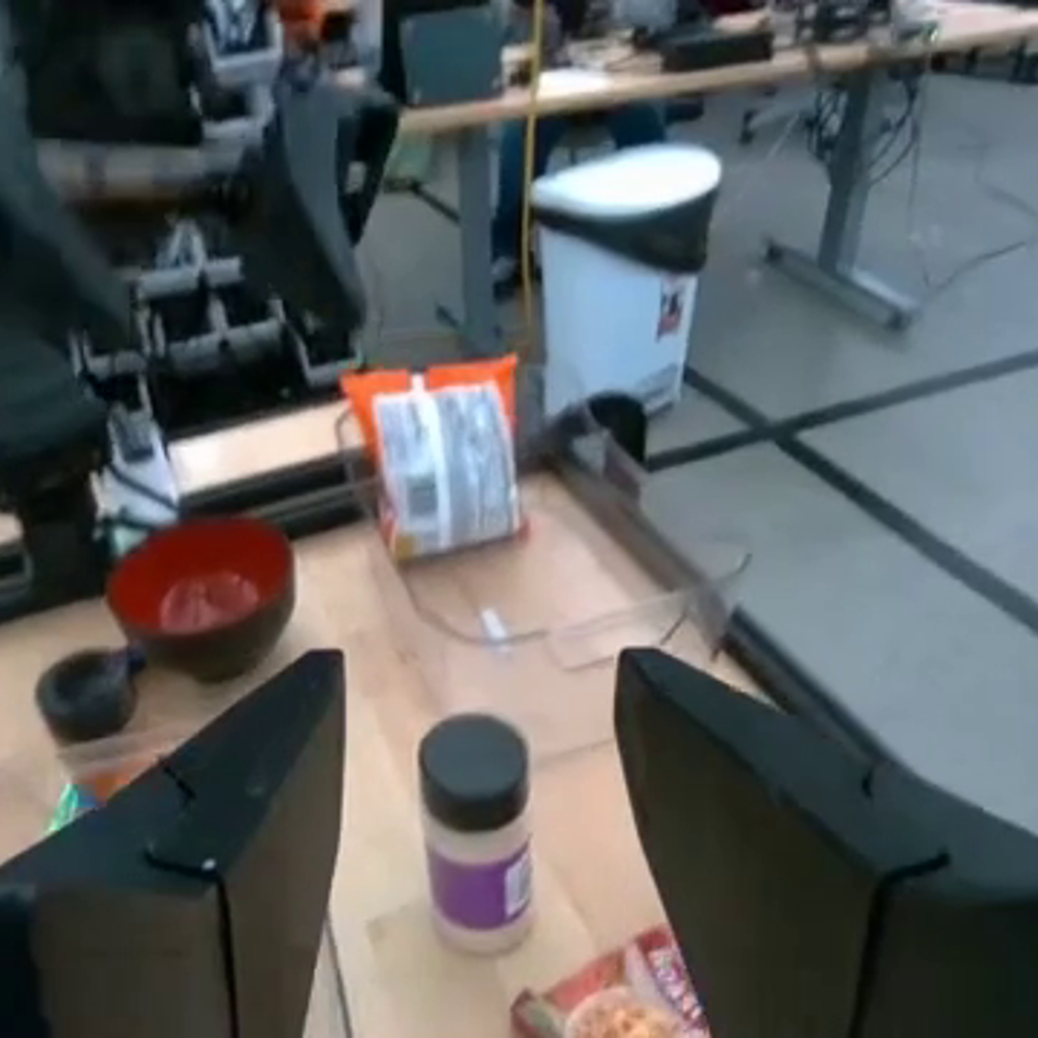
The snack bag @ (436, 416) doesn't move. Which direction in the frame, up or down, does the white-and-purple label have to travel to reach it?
Up.
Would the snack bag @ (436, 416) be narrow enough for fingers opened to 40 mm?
No.
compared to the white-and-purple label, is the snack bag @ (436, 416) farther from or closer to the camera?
Farther.
